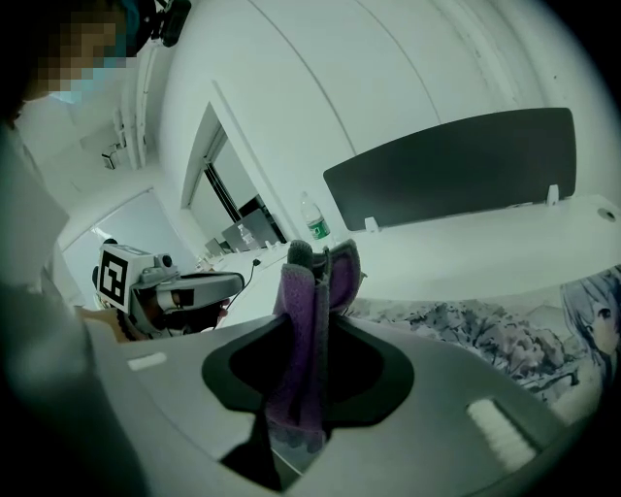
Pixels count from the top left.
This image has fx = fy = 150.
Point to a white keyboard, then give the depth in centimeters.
white keyboard not found
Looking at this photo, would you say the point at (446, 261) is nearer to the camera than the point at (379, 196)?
yes
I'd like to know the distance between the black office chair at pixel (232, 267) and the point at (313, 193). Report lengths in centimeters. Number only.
no black office chair in view
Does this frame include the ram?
no
